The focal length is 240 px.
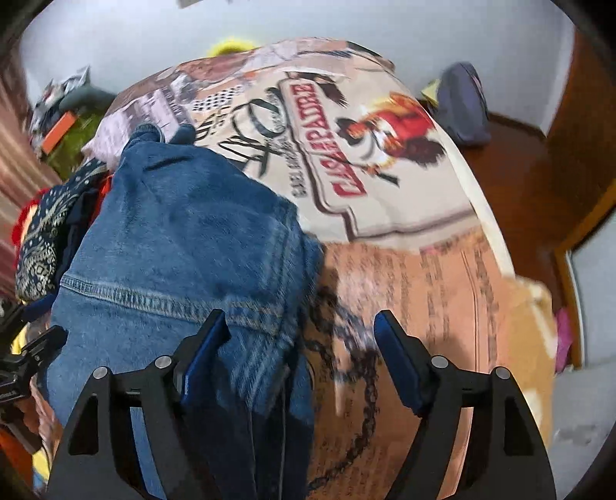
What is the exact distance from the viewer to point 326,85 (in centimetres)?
31.0

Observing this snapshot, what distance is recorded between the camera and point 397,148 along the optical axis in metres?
0.27

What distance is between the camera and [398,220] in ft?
0.68

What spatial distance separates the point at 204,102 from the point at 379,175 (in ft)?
1.31

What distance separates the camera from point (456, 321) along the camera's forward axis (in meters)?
0.14

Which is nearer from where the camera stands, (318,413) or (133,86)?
(318,413)

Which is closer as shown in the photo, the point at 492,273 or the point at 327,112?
the point at 492,273

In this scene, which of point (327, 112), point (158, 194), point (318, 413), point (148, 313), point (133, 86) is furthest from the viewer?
point (133, 86)

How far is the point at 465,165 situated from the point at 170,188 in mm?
365

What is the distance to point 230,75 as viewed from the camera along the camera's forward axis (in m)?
0.40

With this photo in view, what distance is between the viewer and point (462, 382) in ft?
0.20

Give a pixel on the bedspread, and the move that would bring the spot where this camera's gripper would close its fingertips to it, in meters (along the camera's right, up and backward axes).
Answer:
(404,269), offset (0.080, 0.025, -0.047)

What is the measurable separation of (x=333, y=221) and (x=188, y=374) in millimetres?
166

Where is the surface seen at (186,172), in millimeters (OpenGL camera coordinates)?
(-93, 66, -167)

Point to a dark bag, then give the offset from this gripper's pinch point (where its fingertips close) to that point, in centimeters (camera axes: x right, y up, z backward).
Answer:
(466, 104), offset (75.9, 73.4, -60.4)

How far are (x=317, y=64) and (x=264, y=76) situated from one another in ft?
0.33

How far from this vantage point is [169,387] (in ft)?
0.20

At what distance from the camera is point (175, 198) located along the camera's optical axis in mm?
158

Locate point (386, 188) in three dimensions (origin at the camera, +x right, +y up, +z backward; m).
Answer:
(0.090, 0.070, -0.236)
